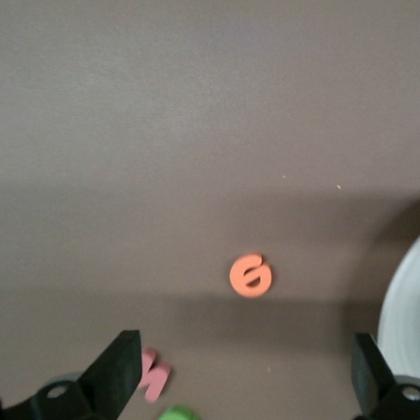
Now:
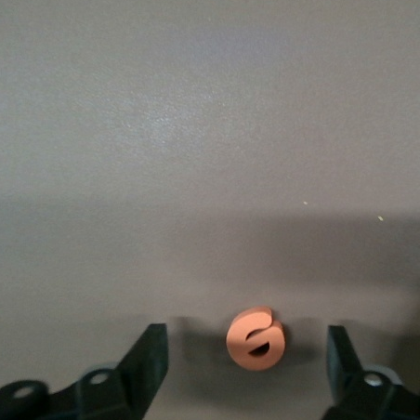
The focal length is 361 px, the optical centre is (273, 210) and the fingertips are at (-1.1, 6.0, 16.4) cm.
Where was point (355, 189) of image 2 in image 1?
[320, 165]
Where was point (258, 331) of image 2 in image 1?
[252, 269]
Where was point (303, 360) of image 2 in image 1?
[285, 289]
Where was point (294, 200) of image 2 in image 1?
[275, 174]
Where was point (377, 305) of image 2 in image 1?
[334, 256]
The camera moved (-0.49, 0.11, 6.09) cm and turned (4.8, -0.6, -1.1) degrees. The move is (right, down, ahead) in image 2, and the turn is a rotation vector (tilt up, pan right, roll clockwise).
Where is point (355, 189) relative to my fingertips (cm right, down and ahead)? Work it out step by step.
In image 1: (320, 165)
Lens distortion: small
Without the rotation = (320, 165) rotated by (-4.8, 0.6, 1.1) degrees = (324, 196)
Parallax in x = 324 - 355 = -31 px
Pixels from centre = 324 - 273 = 51 px
Depth = (focal length * move right - pixels from centre * move ahead) / parallax = (361 * (-0.49) - 51 * 6.09) / (-31) = (-176.89 - 310.59) / (-31) = -487.48 / (-31) = 15.7 cm
Right of the camera = (x - centre x) * depth / focal length = (355 - 273) * 15.7 / 361 = 3.6 cm
Down from the camera = (y - centre y) * depth / focal length = (189 - 210) * 15.7 / 361 = -0.9 cm
From the fingertips = (right, down, depth) - fingertips = (3.6, -0.9, 15.7) - (-1.1, 6.0, 16.4) = (4.7, -6.9, -0.7) cm
Between the fingers? no
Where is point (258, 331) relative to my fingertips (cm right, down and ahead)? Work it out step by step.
In image 1: (252, 269)
Lens distortion: small
Without the rotation = (252, 269) rotated by (-4.8, 0.6, 1.1) degrees = (254, 300)
Parallax in y = 300 - 331 = -31 px
Pixels from centre = 300 - 210 = 90 px
Depth = (focal length * move down - pixels from centre * move ahead) / parallax = (361 * 0.11 - 90 * 6.09) / (-31) = (39.71 - 548.1) / (-31) = -508.39 / (-31) = 16.4 cm
Right of the camera = (x - centre x) * depth / focal length = (258 - 273) * 16.4 / 361 = -0.7 cm
Down from the camera = (y - centre y) * depth / focal length = (331 - 210) * 16.4 / 361 = 5.5 cm
From the fingertips = (right, down, depth) - fingertips = (-0.7, 5.5, 16.4) - (-1.1, 6.0, 16.4) = (0.4, -0.5, 0.0) cm
Between the fingers? yes
